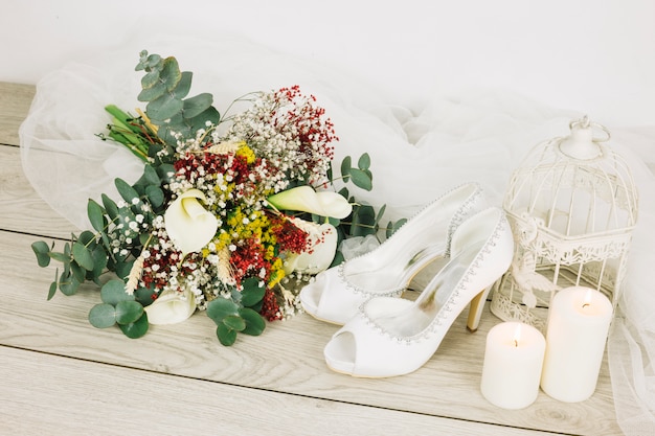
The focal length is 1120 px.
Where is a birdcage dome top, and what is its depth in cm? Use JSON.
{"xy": [574, 186], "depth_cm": 127.0}
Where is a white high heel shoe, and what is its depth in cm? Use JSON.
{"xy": [433, 308], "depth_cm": 123.5}
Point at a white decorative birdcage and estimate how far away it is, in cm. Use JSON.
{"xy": [566, 222], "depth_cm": 132.6}
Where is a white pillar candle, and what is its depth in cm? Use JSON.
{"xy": [576, 343], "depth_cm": 113.2}
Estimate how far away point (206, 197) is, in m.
1.225
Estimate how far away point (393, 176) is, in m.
1.386
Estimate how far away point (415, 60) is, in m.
1.574
